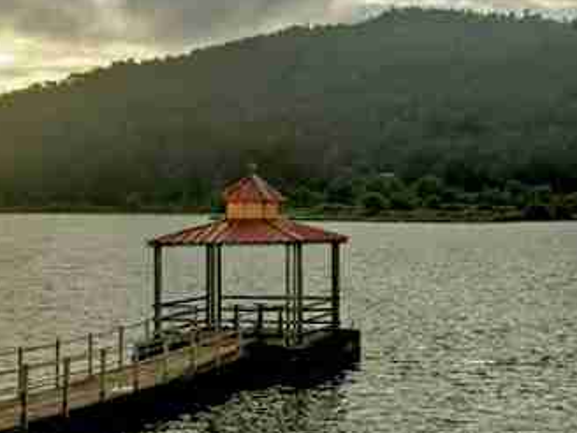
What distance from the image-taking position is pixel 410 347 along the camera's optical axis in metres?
56.3

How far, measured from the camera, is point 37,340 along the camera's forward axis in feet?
201

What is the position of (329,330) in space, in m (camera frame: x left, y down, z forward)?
(-1.79, 4.89, 49.79)

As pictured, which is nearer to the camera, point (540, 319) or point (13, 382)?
point (13, 382)

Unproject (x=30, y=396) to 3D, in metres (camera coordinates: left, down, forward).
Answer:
(7.72, 5.44, 35.61)

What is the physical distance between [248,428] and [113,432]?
416cm

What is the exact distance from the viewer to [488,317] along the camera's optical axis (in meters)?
70.6

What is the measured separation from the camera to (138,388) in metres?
37.0

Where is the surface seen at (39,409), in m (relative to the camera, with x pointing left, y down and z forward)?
(7.07, 5.51, 33.77)

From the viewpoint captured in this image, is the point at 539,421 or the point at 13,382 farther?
the point at 13,382

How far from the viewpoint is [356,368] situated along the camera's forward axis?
48895 millimetres

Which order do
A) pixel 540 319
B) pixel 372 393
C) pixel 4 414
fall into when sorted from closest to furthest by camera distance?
pixel 4 414
pixel 372 393
pixel 540 319

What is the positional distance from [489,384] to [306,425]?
35.5 feet

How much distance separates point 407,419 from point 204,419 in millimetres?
6582

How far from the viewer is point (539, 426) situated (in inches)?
1436

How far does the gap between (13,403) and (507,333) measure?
34706 mm

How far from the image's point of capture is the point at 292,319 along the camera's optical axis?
49.8m

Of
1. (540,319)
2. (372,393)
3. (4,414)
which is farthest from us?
(540,319)

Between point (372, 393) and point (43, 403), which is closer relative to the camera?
point (43, 403)

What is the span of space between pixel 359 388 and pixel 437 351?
11.7 metres

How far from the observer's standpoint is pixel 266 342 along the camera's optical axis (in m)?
46.7

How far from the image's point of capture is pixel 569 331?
63.0 m

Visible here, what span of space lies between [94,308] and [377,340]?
2558cm
